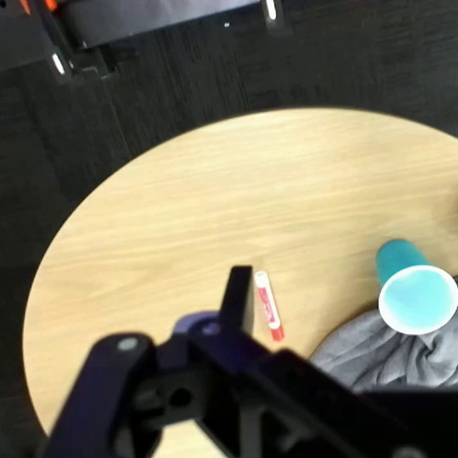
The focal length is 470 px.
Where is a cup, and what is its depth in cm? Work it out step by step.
Location: (420, 290)
Edges: (376, 263), (445, 322)
Apparent size = sqrt((445 - 376)^2 + (322 - 263)^2) = 91 px
Actual size ≈ 11.6 cm
Depth = focal length * actual size / apparent size = 470 * 11.6 / 91 = 59.9 cm
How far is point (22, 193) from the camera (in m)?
1.36
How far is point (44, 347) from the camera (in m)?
0.71
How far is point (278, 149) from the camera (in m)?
0.61
